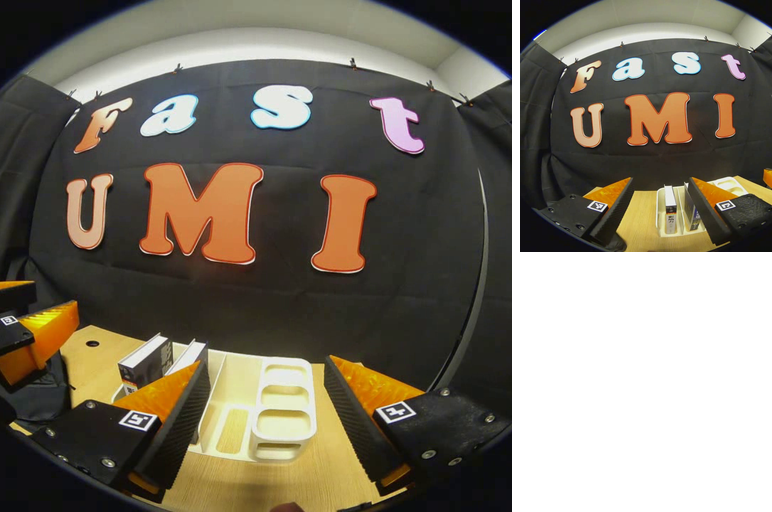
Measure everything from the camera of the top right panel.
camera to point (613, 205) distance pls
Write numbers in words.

seven centimetres

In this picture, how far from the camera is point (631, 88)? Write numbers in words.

sixty-six centimetres

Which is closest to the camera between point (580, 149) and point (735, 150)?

point (735, 150)

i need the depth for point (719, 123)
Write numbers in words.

fifty-eight centimetres

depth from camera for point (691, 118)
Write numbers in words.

sixty-one centimetres

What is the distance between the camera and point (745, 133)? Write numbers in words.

fifty-four centimetres

